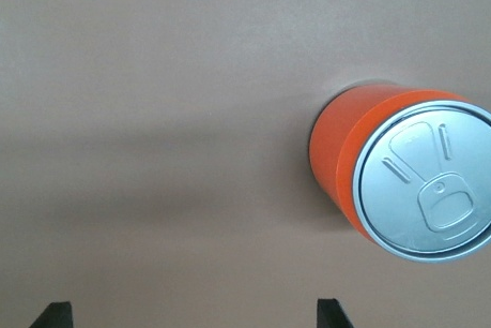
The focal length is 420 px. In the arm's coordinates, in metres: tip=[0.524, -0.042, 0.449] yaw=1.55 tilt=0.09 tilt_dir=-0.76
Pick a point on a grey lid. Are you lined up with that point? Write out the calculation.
Grey lid: at (438, 175)
Going straight down, the gripper lands at: (232, 138)
Offset right in the picture ≈ 0.208 m
Offset up in the picture ≈ -0.007 m
Picture right, in the arm's axes = (cos(yaw), sin(yaw)) = (cos(1.55), sin(1.55)) = (0.021, 1.000)
Picture up, in the arm's axes = (-sin(yaw), cos(yaw)) = (-1.000, 0.021)
Move = offset right × picture right + offset up × picture up = 0.208 × (0.021, 1.000) + (-0.007) × (-1.000, 0.021) = (0.011, 0.208) m
Target = tip + move = (0.524, -0.042) + (0.011, 0.208) = (0.535, 0.166) m
Length of the move = √(0.011² + 0.208²) = 0.208 m
Lined up (within 0.02 m)? 0.208 ≥ 0.02, so no
